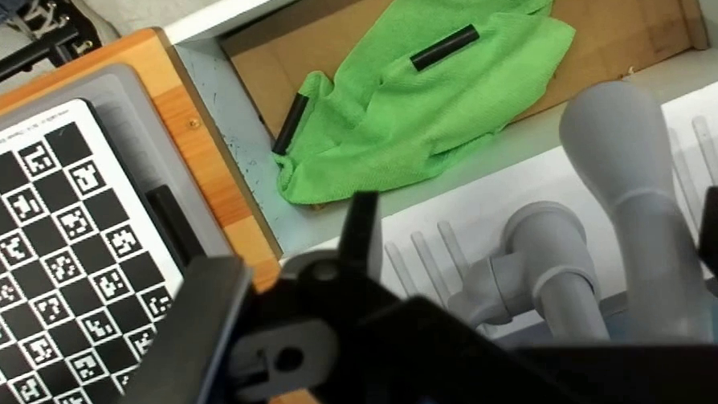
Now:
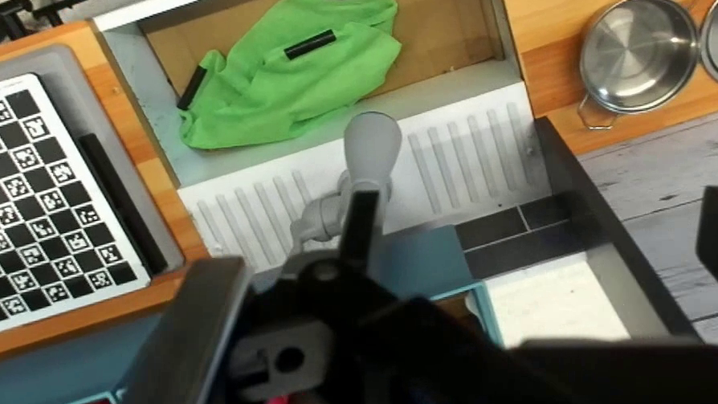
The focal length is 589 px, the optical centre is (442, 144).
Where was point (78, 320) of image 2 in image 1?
out of view
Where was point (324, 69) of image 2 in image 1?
[464, 81]
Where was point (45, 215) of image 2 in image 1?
[102, 306]
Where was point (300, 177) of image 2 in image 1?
[450, 231]
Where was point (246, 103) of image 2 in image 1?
[361, 138]
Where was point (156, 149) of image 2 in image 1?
[249, 204]
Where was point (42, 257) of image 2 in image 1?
[99, 369]
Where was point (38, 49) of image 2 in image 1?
[92, 73]
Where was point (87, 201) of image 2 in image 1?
[158, 281]
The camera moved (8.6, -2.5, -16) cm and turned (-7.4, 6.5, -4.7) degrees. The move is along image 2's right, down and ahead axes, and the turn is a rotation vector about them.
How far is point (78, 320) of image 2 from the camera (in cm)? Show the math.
Same point in image 1: out of view, so can't triangulate
Estimated depth: about 53.3 cm
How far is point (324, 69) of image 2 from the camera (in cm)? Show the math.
Same point in image 1: (464, 81)
Lens distortion: small
Without the rotation = (464, 81) rotated by (7.4, -6.5, 4.7) degrees = (405, 2)
Parallax in x = 405 - 324 = 81 px
Pixels from centre = 405 - 442 = -37 px
Depth = (focal length * move right - pixels from centre * move ahead) / parallax = (589 * 8.6 - (-37) * (-16)) / 81 = (5065.4 - 592) / 81 = 4473.4 / 81 = 55.2 cm
